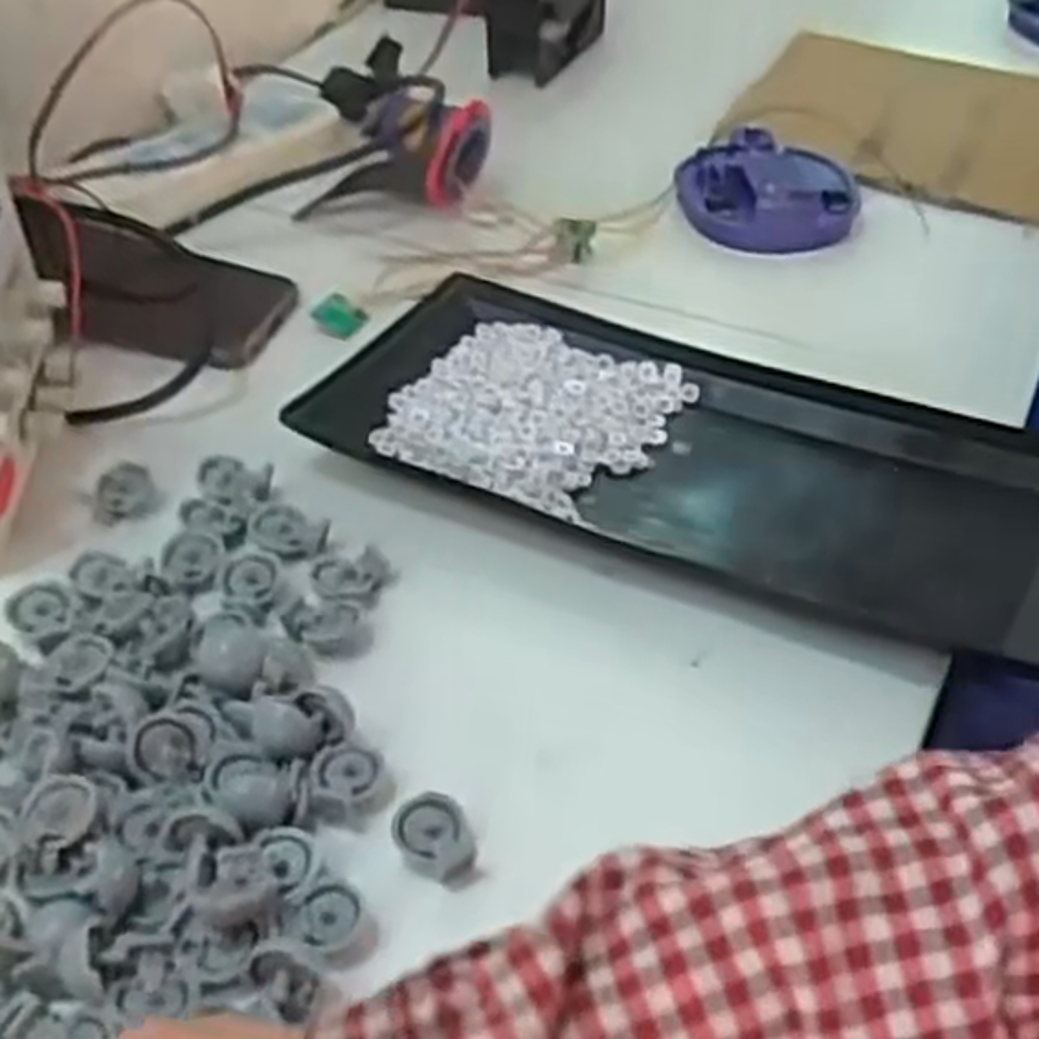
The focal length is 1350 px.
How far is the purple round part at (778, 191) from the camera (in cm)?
79.3
